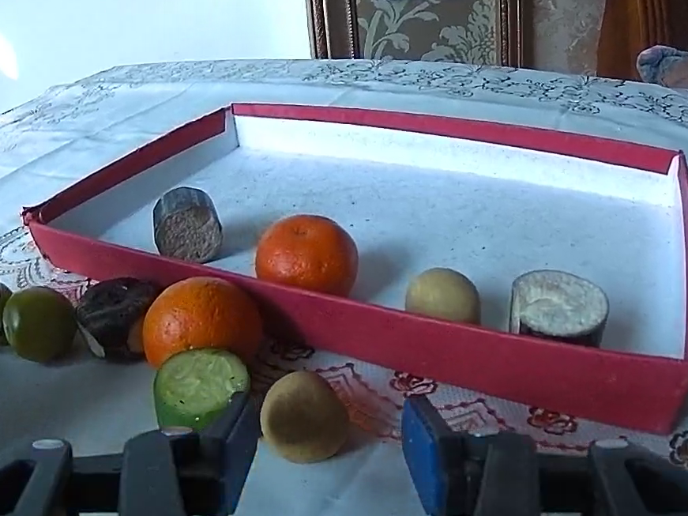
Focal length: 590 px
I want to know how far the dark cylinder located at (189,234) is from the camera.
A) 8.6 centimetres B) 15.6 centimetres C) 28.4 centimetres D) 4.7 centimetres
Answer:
C
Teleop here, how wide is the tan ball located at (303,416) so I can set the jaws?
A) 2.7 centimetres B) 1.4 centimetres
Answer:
A
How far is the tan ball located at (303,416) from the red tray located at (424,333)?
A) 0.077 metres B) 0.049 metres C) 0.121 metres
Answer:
B
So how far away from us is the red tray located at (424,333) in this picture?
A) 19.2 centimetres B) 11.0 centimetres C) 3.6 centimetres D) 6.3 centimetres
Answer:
A
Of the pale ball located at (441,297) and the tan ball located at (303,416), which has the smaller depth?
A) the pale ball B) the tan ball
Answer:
B
